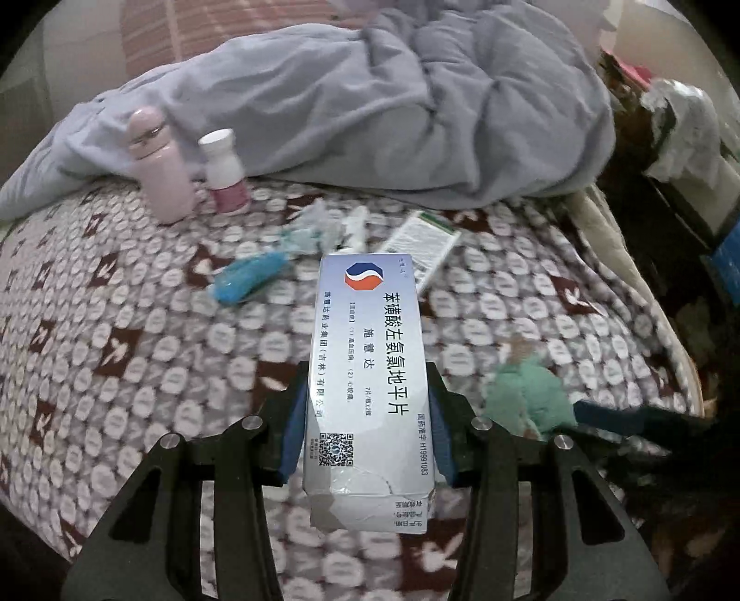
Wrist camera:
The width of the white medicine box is 44 mm.
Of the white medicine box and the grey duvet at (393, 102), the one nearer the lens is the white medicine box.
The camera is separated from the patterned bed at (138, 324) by 216 mm.
